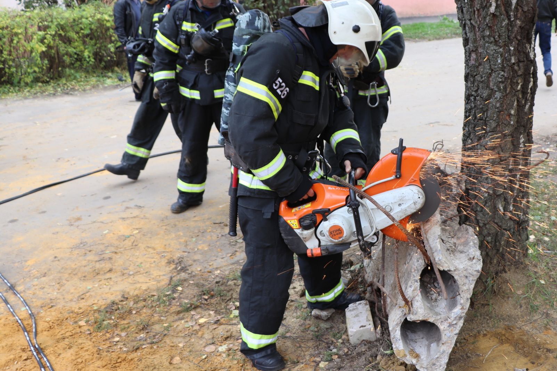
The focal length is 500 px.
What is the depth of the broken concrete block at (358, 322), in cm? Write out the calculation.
Edges: (351, 303), (360, 342)
Real span: about 24.3 cm
Apparent span = sqrt((360 - 351)^2 + (342 - 303)^2) = 40 px
Depth = focal length * real span / apparent span = 500 * 24.3 / 40 = 303.8 cm
